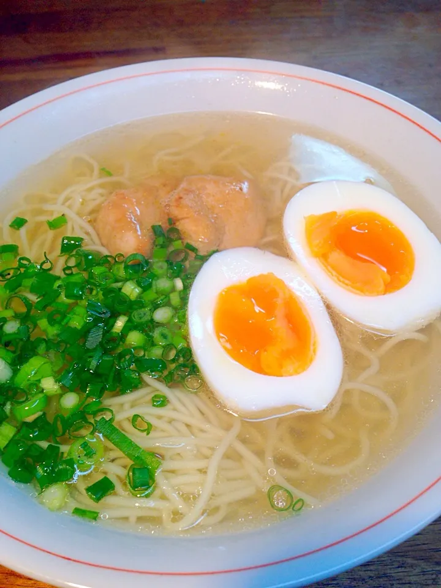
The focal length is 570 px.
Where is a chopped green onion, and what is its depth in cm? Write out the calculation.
Position in the image: (128, 446)
Edge pixels: (97, 423), (157, 468)
Span in the image = √((157 - 97)² + (468 - 423)²) = 75 px
Actual span ≈ 2.1 cm
Depth = focal length · actual span / span in the image = 570 · 2.1 / 75 = 16.0 cm
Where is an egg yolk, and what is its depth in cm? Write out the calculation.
Position in the image: (361, 250)
Edge pixels: (305, 221), (411, 276)
Span in the image = √((411 - 305)² + (276 - 221)²) = 119 px
Actual span ≈ 3.8 cm
Depth = focal length · actual span / span in the image = 570 · 3.8 / 119 = 18.2 cm
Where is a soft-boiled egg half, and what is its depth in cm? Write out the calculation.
Position in the image: (263, 335)
Edge pixels: (214, 255), (308, 410)
Span in the image = √((308 - 214)² + (410 - 255)²) = 181 px
Actual span ≈ 5.3 cm
Depth = focal length · actual span / span in the image = 570 · 5.3 / 181 = 16.7 cm
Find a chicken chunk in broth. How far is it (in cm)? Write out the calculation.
Position in the image: (188, 213)
Edge pixels: (97, 219), (263, 208)
Span in the image = √((263 - 97)² + (219 - 208)²) = 166 px
Actual span ≈ 5.9 cm
Depth = focal length · actual span / span in the image = 570 · 5.9 / 166 = 20.3 cm
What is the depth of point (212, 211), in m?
0.200
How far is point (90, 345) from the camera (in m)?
0.164
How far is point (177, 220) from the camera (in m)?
0.198
